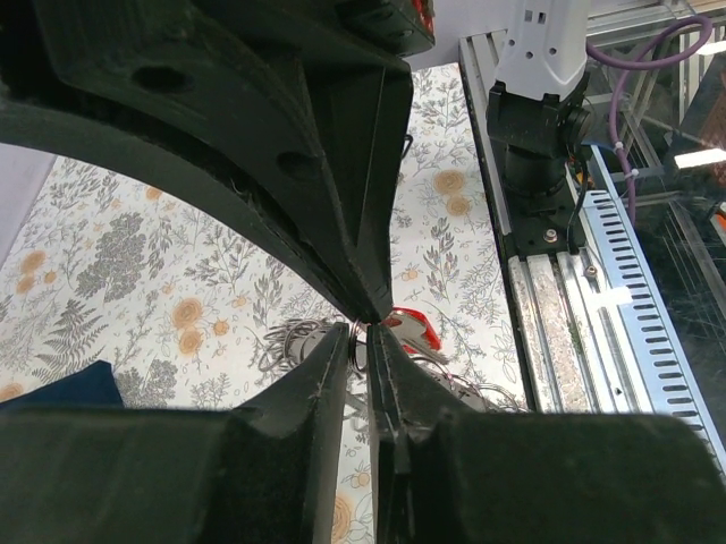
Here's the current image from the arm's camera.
ok so the spot at (322, 189) and the spot at (477, 286), which one is further away from the camera in this shot
The spot at (477, 286)

For this image, determine the depth of the spot at (142, 239). Give it in cm.
61.3 centimeters

Pick the farther one: the spot at (652, 350) or the spot at (449, 202).
The spot at (449, 202)

From the camera, how far is the spot at (405, 117) (cm)?
13.1 centimeters

In this picture, how far from the camera is the spot at (419, 237) (cm)?
51.1 centimeters

I want to know how far the spot at (652, 350) is from the spot at (322, 189). Give it in cm.
40.9 centimeters

Say how far the spot at (142, 239) is from the spot at (405, 117). Give it in cm.
58.1 centimeters

